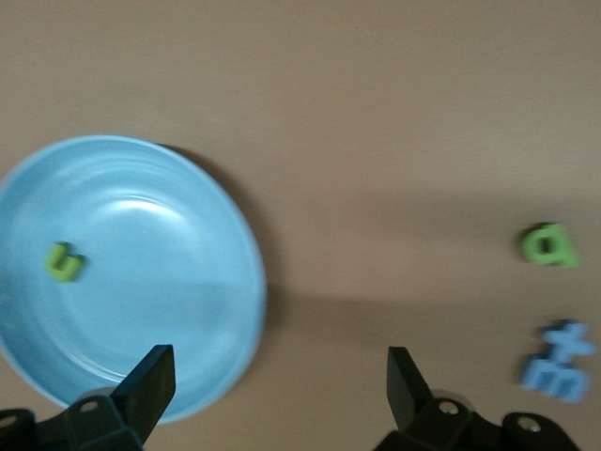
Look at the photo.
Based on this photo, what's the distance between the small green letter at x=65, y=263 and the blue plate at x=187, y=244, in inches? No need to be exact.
Approximately 4 in.
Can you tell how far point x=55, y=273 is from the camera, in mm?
It's roughly 257 mm from the lens.
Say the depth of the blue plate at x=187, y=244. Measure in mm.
Close to 254 mm.
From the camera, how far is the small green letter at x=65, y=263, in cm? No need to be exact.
26 cm from the camera.
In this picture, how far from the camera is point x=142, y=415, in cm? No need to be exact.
Point x=142, y=415 sits about 12 cm away.
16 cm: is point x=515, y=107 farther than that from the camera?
yes
